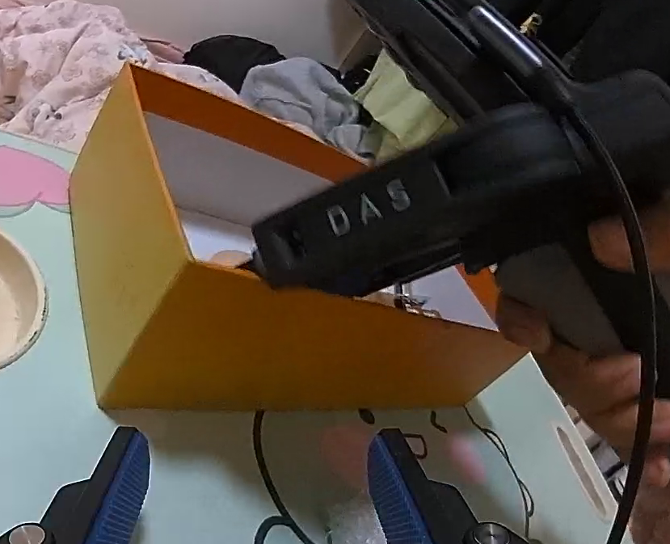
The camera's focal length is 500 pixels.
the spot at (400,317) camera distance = 18.4 centimetres
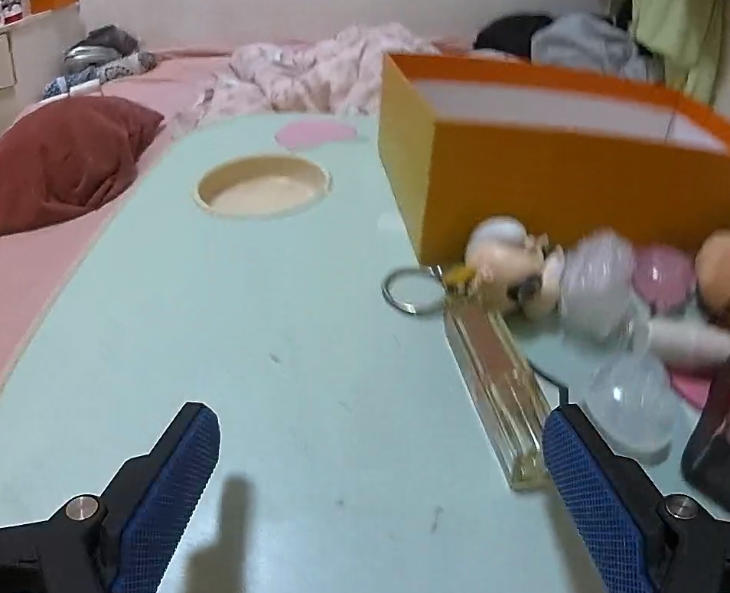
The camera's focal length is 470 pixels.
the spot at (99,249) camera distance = 21.5 centimetres
